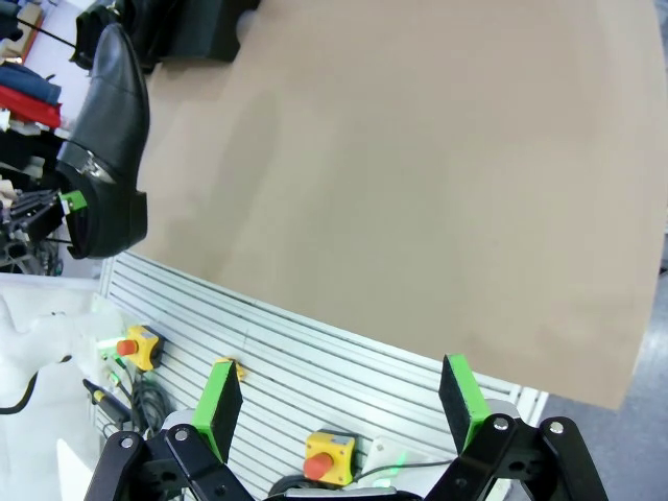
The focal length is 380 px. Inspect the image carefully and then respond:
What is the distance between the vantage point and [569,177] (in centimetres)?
38.3

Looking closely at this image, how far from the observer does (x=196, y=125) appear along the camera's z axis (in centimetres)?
61.3

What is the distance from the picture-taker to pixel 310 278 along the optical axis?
50.4 centimetres

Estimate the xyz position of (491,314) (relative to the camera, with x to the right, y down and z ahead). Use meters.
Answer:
(0.180, 0.068, 0.411)

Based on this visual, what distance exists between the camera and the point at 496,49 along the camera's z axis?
1.388 ft

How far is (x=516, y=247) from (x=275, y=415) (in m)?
0.517

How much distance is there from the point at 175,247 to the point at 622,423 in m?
1.489

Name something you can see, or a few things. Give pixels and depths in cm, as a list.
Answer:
- tabletop [438, 157]: 44.8 cm
- held shoe [105, 116]: 33.3 cm

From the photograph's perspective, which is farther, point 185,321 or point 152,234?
point 185,321

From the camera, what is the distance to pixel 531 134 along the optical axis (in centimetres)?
40.4

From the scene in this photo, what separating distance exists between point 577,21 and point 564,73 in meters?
0.100

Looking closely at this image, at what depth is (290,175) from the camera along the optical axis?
1.733 feet

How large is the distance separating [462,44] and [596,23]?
209mm

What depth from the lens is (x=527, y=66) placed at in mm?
406

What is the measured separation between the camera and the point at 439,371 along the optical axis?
555 millimetres

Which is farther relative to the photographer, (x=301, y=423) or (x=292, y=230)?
(x=301, y=423)

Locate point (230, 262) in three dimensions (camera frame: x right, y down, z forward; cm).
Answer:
(-15.8, 0.9, 55.8)

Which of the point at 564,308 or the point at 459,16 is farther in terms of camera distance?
the point at 459,16
